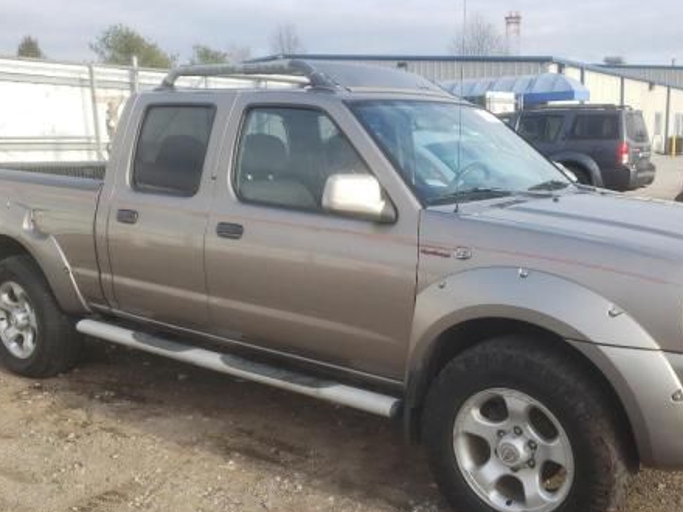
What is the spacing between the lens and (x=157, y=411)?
4878 mm

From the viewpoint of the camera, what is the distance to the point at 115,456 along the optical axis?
4241 mm

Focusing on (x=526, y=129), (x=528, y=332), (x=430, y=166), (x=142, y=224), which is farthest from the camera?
(x=526, y=129)

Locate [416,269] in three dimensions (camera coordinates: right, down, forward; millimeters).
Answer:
(315, 55, 3403)

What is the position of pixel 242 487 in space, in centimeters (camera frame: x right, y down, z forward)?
(-46, 109, 384)

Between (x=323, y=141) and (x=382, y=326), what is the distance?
3.13ft

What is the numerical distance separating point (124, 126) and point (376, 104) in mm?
1671

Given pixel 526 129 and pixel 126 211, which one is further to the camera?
pixel 526 129

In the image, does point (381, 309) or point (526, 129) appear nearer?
point (381, 309)

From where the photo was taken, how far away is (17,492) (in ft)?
12.7

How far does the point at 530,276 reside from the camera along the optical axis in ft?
10.1

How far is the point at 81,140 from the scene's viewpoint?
1618 cm

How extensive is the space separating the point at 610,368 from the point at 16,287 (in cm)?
398

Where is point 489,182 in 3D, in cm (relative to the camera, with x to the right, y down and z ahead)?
(72, -36, 393)

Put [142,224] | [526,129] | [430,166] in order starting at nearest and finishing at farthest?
[430,166] < [142,224] < [526,129]

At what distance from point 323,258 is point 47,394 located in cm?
248

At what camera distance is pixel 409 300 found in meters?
3.44

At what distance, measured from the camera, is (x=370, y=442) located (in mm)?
4323

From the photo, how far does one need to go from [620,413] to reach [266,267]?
1770mm

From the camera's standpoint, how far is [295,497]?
3.73 metres

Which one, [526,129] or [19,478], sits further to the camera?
[526,129]

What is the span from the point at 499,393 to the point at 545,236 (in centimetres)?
64

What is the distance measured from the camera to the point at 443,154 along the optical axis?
3.93m
